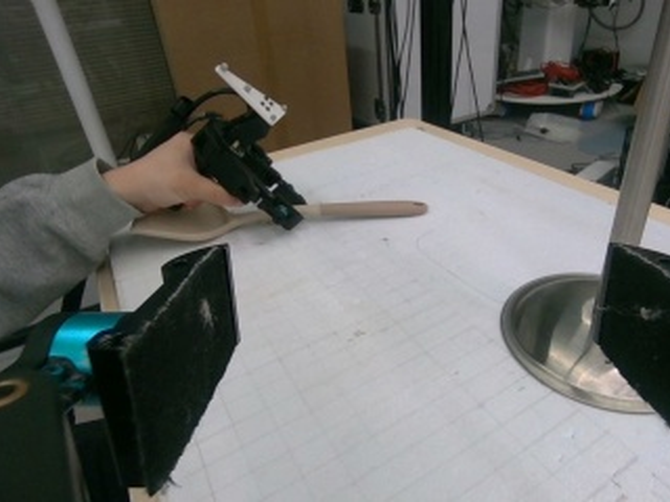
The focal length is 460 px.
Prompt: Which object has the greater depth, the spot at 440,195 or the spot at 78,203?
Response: spot at 440,195

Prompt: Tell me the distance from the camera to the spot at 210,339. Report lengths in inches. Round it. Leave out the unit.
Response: 3

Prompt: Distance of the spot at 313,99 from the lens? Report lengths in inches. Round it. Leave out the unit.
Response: 85

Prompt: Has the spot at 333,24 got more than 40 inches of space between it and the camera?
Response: yes

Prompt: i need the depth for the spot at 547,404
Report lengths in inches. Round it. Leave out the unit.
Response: 11

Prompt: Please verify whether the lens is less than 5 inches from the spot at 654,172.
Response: no

